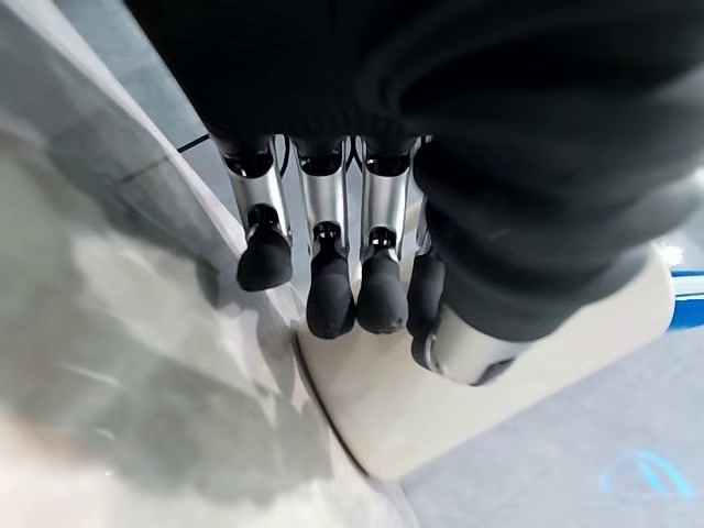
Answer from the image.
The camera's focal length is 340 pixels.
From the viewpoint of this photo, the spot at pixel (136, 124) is 0.120 m away.
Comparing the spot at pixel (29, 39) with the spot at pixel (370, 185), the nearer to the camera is the spot at pixel (29, 39).
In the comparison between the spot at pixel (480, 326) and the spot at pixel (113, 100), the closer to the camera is the spot at pixel (480, 326).
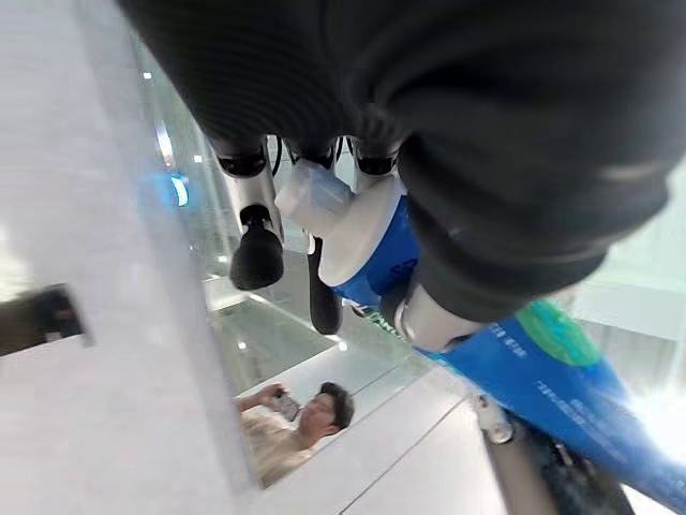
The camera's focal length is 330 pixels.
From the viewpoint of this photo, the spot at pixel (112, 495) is 0.419 m away.
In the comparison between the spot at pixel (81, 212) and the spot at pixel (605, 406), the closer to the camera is the spot at pixel (605, 406).
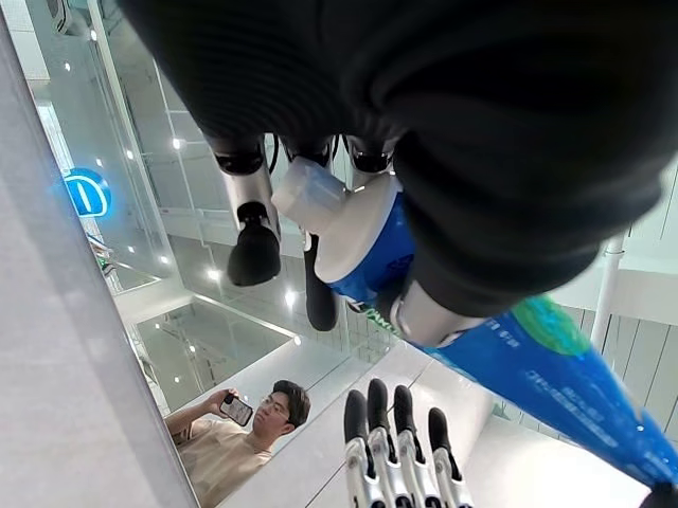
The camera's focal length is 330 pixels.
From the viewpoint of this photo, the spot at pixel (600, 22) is 0.037 m away.
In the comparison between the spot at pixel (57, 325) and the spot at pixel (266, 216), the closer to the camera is the spot at pixel (266, 216).
